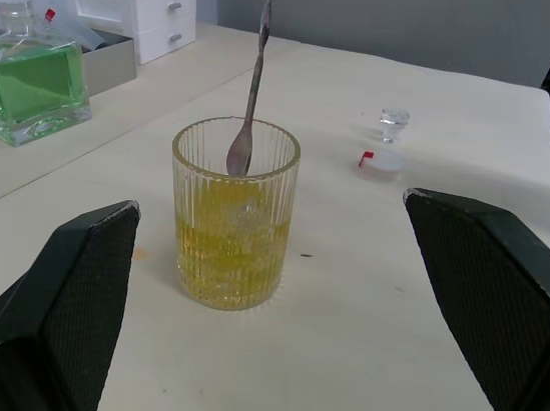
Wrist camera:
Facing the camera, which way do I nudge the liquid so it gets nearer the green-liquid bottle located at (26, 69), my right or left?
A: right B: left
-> A
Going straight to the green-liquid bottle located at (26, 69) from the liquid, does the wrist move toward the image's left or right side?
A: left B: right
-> A
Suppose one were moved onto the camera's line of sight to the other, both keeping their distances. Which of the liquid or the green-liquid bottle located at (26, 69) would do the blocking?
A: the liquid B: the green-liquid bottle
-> A
